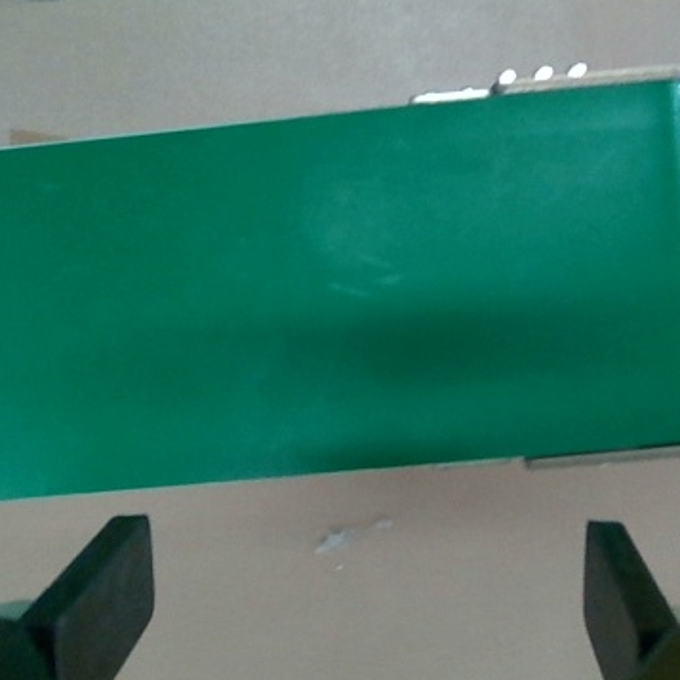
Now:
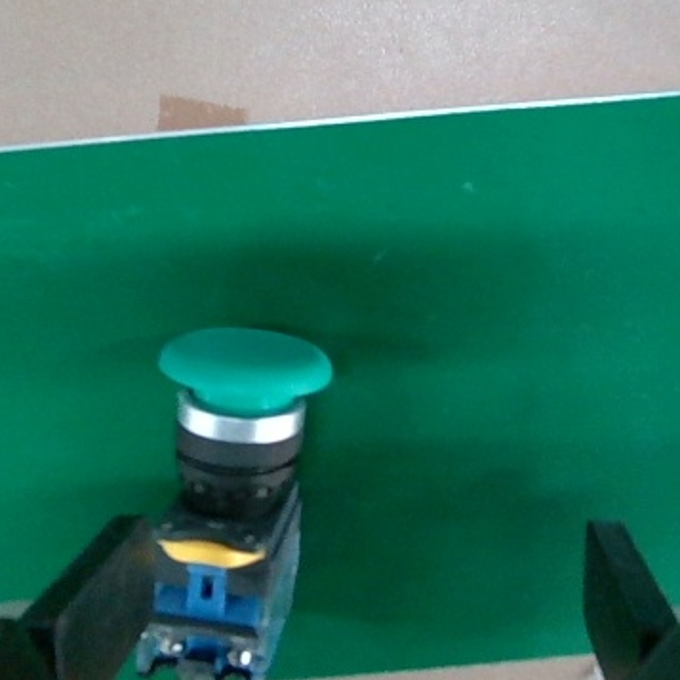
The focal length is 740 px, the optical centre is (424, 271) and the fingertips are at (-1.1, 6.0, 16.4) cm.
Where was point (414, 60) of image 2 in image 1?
[174, 101]
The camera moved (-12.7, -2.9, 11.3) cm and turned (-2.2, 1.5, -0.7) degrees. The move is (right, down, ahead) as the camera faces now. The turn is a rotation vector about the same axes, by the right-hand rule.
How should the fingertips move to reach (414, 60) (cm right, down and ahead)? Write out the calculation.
In image 1: (174, 101)
Lens distortion: small
Corrected for the turn = (174, 101) rotated by (2.2, -1.5, 0.7) degrees = (152, 66)
Parallax in x = 152 - 414 = -262 px
Pixels from centre = 152 - 424 = -272 px
Depth = (focal length · move right - pixels from centre · move ahead) / parallax = (740 · (-12.7) - (-272) · 11.3) / (-262) = (-9398 - (-3073.6)) / (-262) = -6324.4 / (-262) = 24.1 cm
Right of the camera = (x - centre x) · depth / focal length = (414 - 424) · 24.1 / 740 = -0.3 cm
Down from the camera = (y - centre y) · depth / focal length = (60 - 271) · 24.1 / 740 = -6.9 cm
From the fingertips = (right, down, depth) - fingertips = (-0.3, -6.9, 24.1) - (-1.1, 6.0, 16.4) = (0.8, -12.9, 7.7) cm
Would the fingertips close on that exact spot? no
